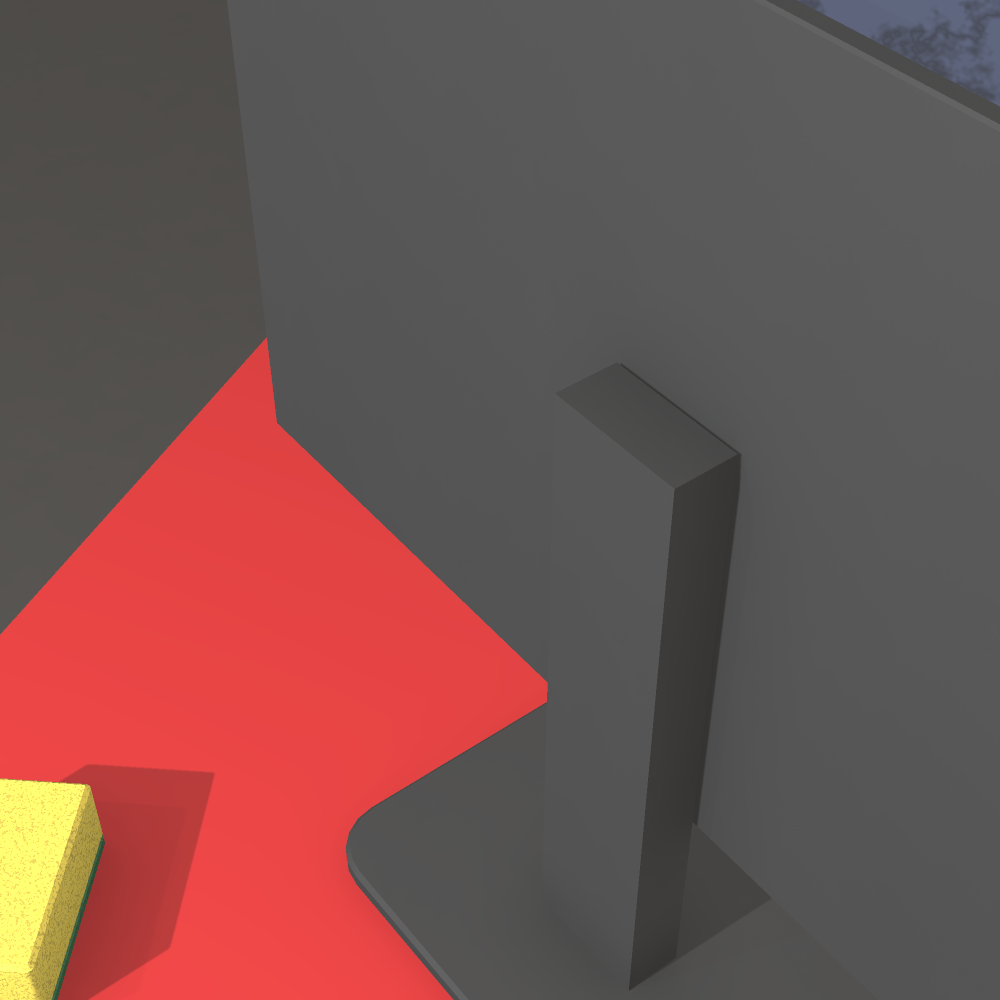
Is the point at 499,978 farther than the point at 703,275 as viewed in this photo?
Yes

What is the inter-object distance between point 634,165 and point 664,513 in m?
0.10

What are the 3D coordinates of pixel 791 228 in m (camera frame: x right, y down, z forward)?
(0.076, -0.071, 0.449)

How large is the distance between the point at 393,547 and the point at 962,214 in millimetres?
516

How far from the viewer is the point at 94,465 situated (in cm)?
208.7

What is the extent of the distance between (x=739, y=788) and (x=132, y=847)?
11.34 inches

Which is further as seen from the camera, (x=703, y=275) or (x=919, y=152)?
(x=703, y=275)

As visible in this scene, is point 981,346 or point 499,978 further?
point 499,978

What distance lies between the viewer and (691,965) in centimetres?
69.1

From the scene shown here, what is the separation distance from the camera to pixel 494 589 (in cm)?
68.8

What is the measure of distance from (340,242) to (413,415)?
0.07 metres

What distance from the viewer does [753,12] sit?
42.6cm

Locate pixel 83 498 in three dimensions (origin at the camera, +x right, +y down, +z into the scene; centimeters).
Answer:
(-49.4, -0.2, 204.4)

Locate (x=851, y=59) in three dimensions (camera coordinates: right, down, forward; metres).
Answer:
(0.083, -0.104, 0.406)

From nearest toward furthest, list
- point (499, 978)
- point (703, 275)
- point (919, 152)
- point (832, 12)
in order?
point (919, 152), point (703, 275), point (499, 978), point (832, 12)

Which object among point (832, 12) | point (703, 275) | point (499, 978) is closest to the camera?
point (703, 275)

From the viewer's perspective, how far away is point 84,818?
713 mm

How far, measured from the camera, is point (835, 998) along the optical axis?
2.231 feet

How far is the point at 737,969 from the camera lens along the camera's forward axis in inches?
27.15

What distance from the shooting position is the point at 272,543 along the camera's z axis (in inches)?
34.74

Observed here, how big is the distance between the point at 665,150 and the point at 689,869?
0.35 metres

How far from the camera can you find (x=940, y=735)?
0.49 metres

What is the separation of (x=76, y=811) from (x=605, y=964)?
225 millimetres
